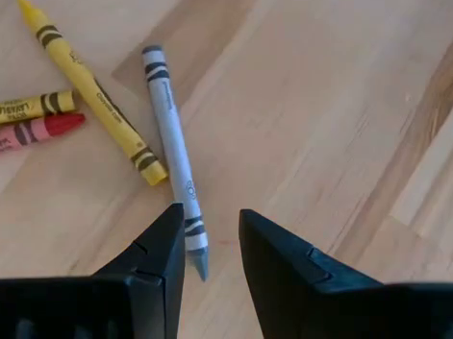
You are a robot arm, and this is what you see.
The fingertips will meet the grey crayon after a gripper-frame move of 17 mm left, 20 mm up and 20 mm forward.
